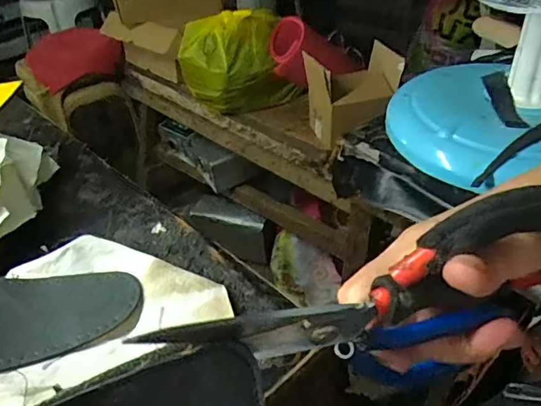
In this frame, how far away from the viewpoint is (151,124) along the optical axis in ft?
4.987

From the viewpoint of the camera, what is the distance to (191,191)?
1.479m

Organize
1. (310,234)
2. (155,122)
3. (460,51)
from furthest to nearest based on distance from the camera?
(460,51) → (155,122) → (310,234)

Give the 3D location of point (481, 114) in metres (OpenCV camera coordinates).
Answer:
(0.258, -0.109, 0.609)

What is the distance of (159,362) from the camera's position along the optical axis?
0.171 metres

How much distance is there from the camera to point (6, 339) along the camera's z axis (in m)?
0.323

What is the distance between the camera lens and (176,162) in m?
1.506

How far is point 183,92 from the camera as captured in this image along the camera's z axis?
1.298m

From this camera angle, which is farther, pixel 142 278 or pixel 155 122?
pixel 155 122

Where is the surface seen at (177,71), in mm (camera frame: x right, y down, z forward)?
(-229, -323, 1210)

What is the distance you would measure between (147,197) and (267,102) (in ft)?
2.267

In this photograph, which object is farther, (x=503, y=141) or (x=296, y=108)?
(x=296, y=108)

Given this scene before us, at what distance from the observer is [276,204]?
4.158ft

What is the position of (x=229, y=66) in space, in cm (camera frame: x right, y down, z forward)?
(-8.9, -29.2, 105.7)

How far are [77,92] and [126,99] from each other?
5.79 inches

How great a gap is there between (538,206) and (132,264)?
0.931 ft

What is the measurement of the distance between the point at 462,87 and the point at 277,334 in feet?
1.940

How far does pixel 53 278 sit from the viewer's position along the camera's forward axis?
0.376 meters

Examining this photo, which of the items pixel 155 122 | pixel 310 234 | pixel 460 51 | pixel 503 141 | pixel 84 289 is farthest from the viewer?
pixel 460 51

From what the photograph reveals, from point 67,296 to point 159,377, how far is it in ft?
0.695

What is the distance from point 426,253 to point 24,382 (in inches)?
10.28

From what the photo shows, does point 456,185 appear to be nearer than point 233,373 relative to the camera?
No

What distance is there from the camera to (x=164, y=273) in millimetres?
363
